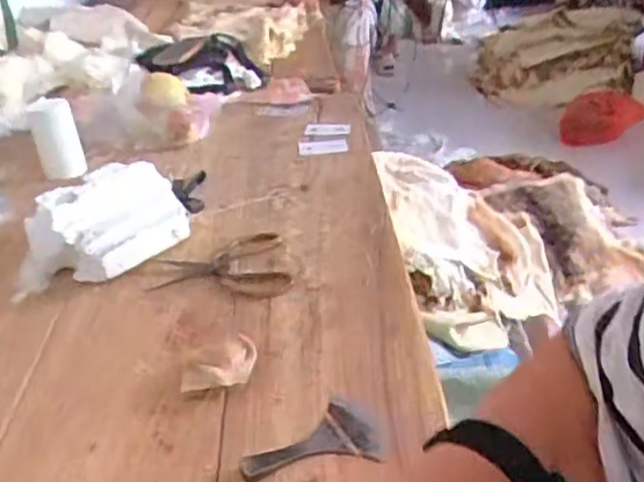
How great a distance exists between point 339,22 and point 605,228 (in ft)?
3.319

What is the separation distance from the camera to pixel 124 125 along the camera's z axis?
1239mm

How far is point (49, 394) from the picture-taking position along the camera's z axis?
0.660 metres

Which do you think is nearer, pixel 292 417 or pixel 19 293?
pixel 292 417

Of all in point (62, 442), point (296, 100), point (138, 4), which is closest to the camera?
point (62, 442)

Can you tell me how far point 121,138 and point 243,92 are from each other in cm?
31.4

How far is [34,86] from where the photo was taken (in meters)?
1.469

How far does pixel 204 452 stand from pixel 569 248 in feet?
5.101

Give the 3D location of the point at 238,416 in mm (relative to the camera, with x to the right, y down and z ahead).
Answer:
(-78, 165, 650)

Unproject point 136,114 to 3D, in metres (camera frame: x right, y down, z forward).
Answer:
(-0.326, -0.224, 1.224)

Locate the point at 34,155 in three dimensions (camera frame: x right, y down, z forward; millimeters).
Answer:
(-489, -145, 1187)

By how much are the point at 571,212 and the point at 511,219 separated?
1.806ft

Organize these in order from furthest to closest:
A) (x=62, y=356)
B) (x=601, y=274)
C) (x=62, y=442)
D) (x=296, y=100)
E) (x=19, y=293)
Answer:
1. (x=601, y=274)
2. (x=296, y=100)
3. (x=19, y=293)
4. (x=62, y=356)
5. (x=62, y=442)

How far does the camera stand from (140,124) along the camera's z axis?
1.227 metres

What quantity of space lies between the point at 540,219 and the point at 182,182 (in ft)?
4.297

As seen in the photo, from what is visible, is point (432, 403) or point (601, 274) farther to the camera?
point (601, 274)

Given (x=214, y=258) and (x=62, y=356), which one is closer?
(x=62, y=356)

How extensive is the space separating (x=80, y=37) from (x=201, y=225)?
79.7cm

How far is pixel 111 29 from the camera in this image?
150.6 cm

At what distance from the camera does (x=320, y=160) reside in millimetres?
1136

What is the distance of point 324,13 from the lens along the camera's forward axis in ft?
6.274

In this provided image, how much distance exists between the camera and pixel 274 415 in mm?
659

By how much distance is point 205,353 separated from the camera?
0.711 meters
